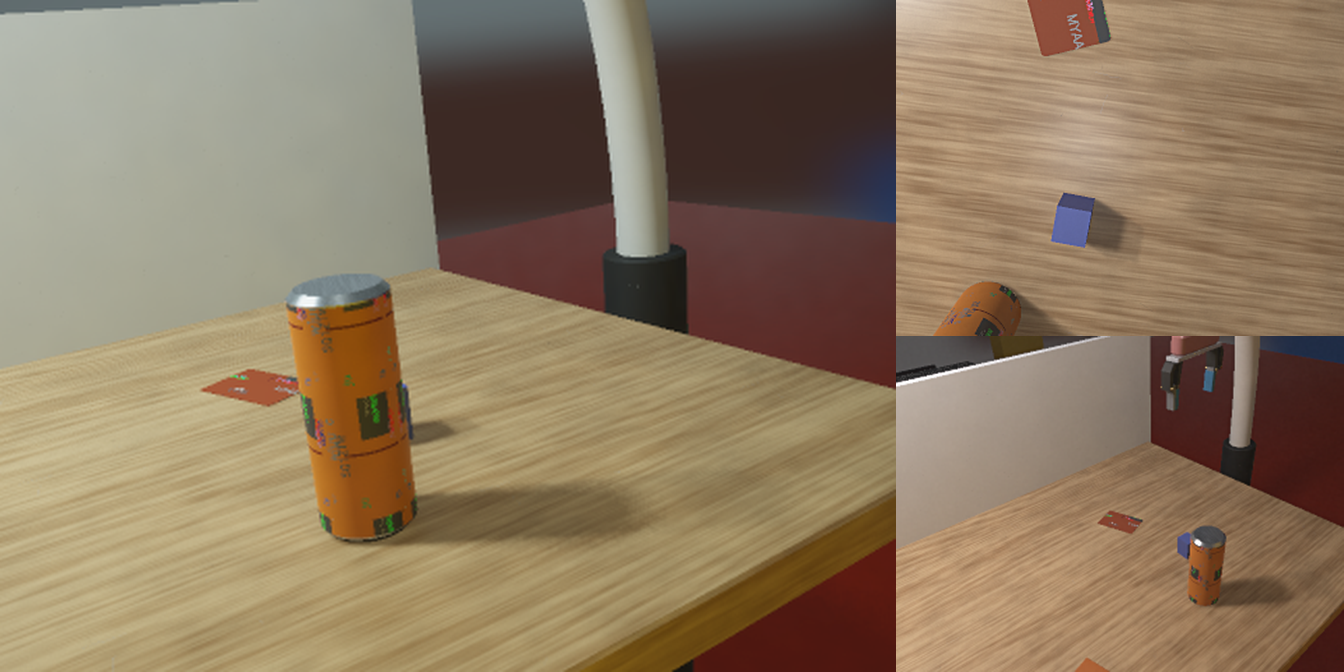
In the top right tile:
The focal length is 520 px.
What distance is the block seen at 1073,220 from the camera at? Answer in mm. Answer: roughly 385mm
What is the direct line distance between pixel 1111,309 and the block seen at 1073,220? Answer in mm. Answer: roughly 101mm
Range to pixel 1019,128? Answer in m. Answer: roughly 0.409m
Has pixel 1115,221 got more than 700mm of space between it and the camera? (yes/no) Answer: no
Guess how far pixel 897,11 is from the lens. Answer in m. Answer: roughly 0.392m
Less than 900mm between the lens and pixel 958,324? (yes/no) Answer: yes
